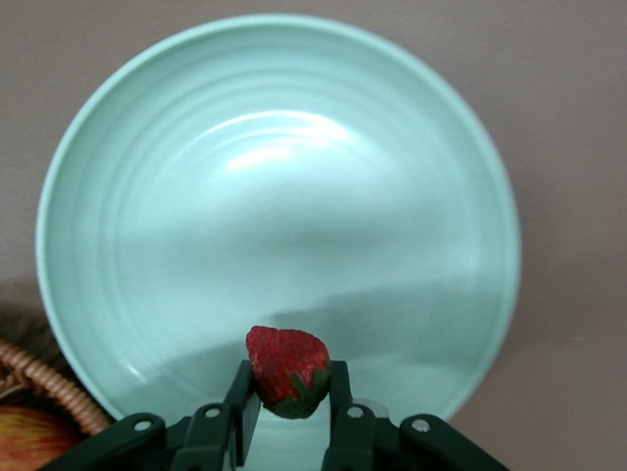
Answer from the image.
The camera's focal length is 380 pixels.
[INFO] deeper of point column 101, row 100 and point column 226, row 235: point column 226, row 235
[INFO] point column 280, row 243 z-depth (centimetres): 17.7
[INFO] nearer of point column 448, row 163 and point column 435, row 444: point column 435, row 444
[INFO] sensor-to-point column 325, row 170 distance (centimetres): 17.0
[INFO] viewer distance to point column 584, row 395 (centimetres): 19.4
